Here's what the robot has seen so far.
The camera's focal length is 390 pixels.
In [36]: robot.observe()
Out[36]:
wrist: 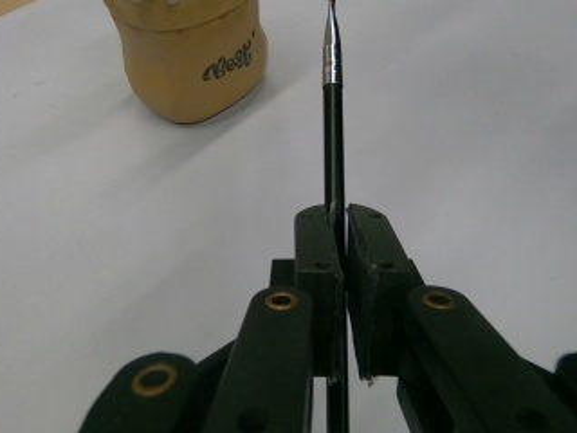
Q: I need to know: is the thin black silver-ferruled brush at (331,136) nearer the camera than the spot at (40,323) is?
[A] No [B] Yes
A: B
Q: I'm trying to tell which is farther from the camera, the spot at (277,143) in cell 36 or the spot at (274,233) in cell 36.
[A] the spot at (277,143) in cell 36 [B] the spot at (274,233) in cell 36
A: A
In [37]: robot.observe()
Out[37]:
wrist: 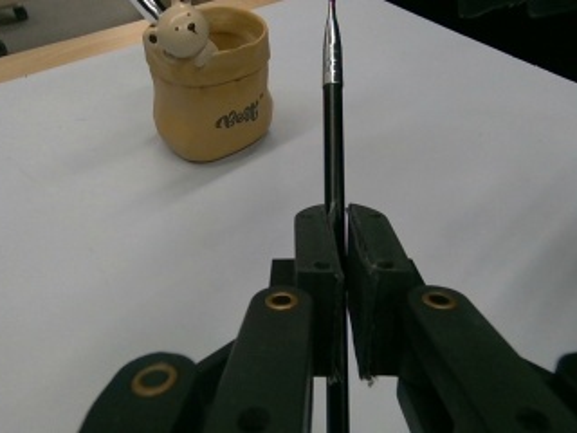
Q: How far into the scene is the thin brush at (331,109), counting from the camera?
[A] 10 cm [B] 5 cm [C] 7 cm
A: A
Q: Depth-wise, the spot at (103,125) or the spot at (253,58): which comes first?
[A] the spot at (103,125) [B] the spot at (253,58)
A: B
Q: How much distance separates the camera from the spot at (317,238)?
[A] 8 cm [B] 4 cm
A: A
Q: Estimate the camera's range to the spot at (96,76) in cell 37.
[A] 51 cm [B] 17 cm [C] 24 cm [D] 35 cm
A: D
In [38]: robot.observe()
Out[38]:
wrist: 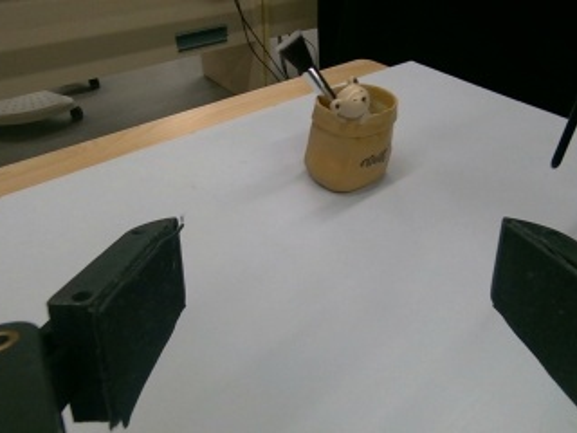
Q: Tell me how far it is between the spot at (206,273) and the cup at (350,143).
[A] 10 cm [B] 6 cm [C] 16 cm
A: C
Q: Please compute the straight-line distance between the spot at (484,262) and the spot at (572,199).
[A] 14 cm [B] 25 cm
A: A
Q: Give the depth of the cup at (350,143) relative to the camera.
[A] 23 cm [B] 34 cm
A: B
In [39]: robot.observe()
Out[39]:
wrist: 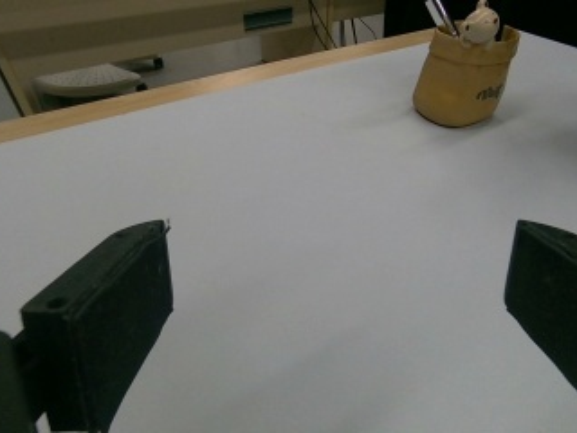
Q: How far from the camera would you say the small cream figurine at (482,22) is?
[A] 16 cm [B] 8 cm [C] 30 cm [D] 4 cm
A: C
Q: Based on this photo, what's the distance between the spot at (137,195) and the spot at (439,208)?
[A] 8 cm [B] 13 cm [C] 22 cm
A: C
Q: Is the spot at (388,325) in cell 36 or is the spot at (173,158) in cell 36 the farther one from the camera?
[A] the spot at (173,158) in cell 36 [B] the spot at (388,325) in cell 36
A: A
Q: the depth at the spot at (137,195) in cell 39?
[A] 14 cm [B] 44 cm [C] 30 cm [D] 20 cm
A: C
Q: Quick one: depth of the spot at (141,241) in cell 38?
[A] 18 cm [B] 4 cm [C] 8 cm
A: C
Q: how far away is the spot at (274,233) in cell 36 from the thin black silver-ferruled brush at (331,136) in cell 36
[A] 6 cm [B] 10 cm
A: B
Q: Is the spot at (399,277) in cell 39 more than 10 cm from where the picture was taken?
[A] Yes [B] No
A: A
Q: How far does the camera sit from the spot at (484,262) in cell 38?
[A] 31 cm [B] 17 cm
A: A
